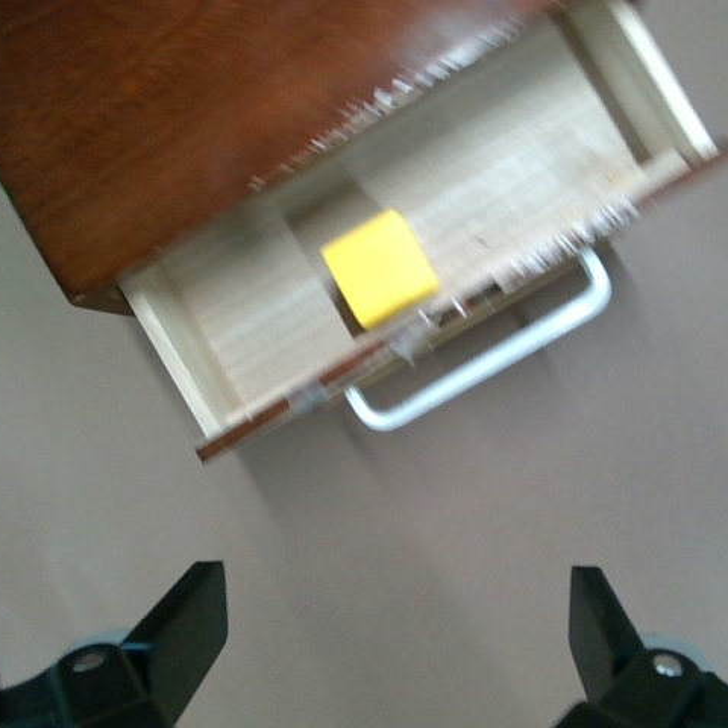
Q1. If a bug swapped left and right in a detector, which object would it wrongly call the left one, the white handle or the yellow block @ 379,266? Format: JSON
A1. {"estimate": "the white handle"}

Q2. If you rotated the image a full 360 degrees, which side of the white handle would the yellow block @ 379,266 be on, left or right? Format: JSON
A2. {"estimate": "left"}

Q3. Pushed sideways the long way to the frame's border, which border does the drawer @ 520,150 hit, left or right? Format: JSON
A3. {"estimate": "left"}

